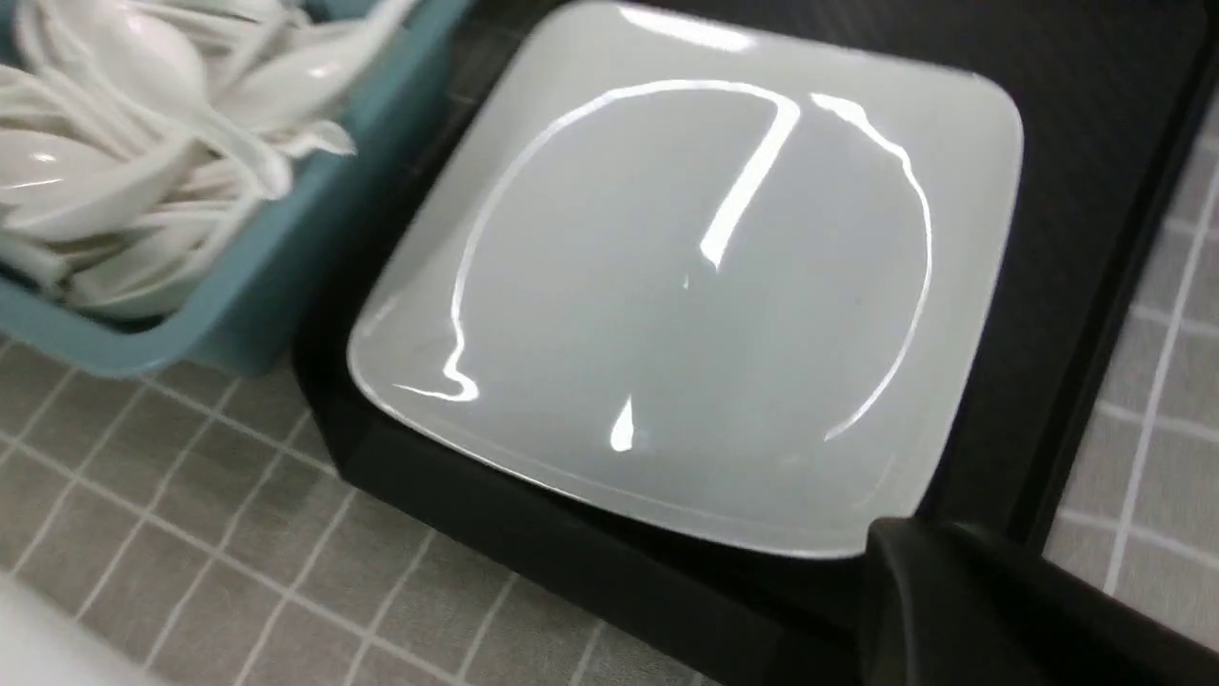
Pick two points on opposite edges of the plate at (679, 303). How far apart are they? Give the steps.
Real size ≈ 24.6 cm
Opposite edges: (432, 190), (976, 346)
Size in pixels = sqrt((976 - 432)^2 + (346 - 190)^2) = 566 px
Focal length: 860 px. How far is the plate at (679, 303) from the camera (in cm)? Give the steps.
Depth = focal length * real size / size in pixels = 860 * 24.6 / 566 = 37.4 cm
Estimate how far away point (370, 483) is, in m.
0.334
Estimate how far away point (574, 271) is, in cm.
38.9
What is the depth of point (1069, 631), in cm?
8.6
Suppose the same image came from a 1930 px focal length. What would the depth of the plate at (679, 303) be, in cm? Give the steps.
Depth = focal length * real size / size in pixels = 1930 * 24.6 / 566 = 83.9 cm
